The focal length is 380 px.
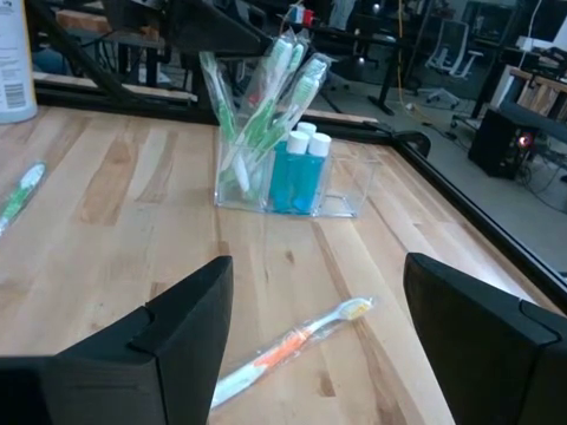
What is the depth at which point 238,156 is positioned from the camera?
41.9 centimetres

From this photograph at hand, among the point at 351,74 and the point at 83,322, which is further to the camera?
the point at 351,74

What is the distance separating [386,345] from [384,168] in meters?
0.398

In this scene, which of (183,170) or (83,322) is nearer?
(83,322)

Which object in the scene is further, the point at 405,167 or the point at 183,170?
the point at 405,167

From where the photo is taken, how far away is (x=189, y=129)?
642 millimetres

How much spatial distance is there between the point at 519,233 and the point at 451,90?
3.414m

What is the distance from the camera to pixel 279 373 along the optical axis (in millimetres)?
270

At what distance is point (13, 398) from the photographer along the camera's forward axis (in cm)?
3.7

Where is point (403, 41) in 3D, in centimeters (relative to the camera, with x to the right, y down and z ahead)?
(137.0, -194.9, 434.1)

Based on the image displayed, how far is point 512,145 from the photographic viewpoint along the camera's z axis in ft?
9.963

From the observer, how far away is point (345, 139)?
73.9cm

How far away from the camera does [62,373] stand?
1.56 inches

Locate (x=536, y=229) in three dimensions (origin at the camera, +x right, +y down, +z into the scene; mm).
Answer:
(1663, 112, 2482)

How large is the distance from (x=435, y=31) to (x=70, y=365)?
574.2 cm

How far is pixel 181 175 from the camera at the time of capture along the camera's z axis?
0.498m

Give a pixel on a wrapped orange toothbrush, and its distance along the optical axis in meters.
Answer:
[293, 342], 0.287 meters

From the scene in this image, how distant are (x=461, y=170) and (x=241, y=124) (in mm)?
3197
